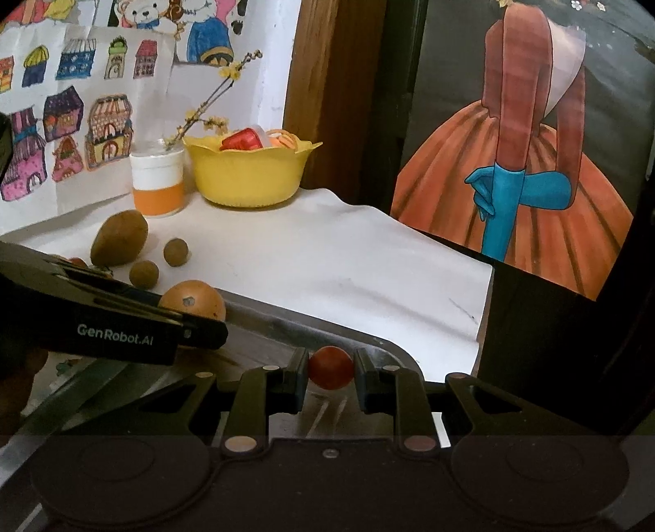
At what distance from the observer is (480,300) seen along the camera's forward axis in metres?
0.316

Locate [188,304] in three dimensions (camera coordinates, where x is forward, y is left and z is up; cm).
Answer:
(18.5, 9.3, -1.5)

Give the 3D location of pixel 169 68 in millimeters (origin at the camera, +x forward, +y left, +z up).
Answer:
(336, 249, 329)

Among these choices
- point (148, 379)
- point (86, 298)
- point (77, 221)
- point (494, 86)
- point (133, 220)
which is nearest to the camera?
point (86, 298)

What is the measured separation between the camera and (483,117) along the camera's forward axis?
1.757 ft

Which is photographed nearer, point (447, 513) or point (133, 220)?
point (447, 513)

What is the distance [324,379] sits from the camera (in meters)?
0.135

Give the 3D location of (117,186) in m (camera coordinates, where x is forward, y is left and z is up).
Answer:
(0.356, 0.316, 0.142)

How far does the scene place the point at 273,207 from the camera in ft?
1.531

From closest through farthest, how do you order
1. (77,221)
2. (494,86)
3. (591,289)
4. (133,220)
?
(133,220), (77,221), (494,86), (591,289)

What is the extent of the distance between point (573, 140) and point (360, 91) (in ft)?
1.606

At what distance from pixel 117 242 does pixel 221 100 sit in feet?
1.159

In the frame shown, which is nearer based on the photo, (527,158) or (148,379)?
(148,379)

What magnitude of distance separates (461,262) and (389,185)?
1.255ft

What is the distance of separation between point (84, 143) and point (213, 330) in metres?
0.354

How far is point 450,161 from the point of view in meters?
0.616

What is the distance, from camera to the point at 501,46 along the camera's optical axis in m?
0.435

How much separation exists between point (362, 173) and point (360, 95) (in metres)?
0.204

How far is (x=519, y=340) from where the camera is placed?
2.319 feet

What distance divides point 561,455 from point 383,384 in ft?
0.215

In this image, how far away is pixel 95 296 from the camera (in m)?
0.095

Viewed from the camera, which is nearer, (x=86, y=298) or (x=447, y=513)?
(x=447, y=513)

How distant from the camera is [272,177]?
402 millimetres
